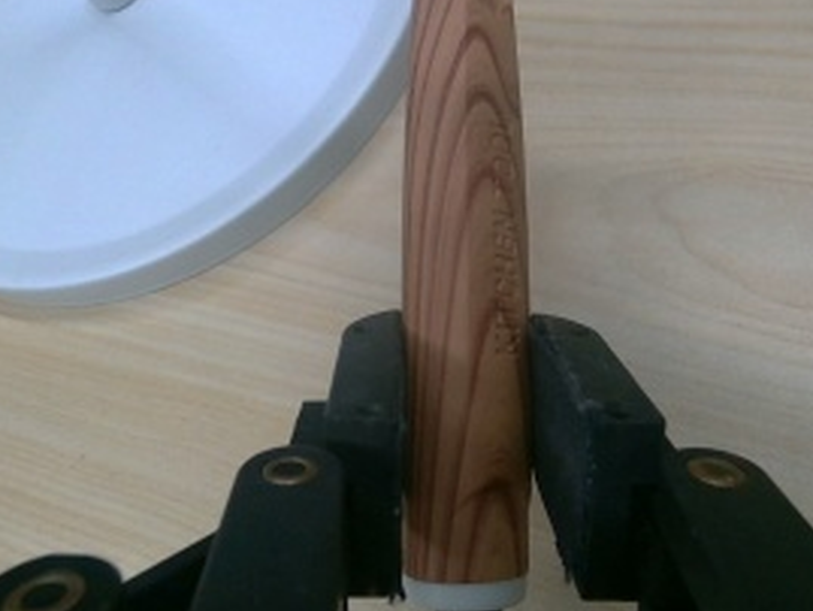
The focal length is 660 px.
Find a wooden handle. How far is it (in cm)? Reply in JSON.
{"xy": [466, 192], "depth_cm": 8.4}
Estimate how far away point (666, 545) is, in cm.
6.4
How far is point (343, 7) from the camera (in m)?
0.181
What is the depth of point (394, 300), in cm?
16.1
